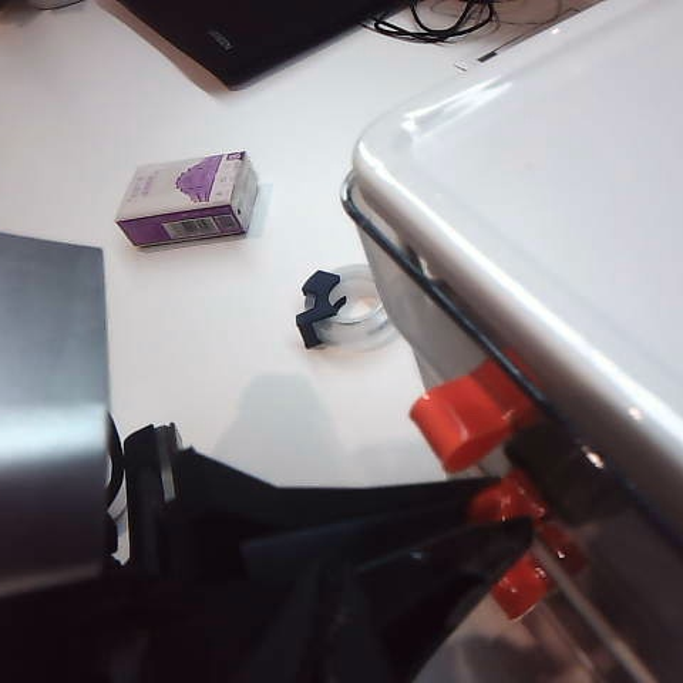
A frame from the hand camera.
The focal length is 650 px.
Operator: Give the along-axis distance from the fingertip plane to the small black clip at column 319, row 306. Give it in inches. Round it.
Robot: I'd say 9 inches.
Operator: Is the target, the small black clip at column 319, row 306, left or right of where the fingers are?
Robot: I'd say left.
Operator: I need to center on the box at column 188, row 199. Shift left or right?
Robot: Left!
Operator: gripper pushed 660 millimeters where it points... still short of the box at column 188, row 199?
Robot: no
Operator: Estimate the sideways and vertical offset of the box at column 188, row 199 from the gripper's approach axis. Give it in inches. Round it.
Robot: It's 5 inches left and 2 inches down.
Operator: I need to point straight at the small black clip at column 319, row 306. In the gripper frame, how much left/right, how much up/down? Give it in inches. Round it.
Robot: Shift 1 inch left and 3 inches down.
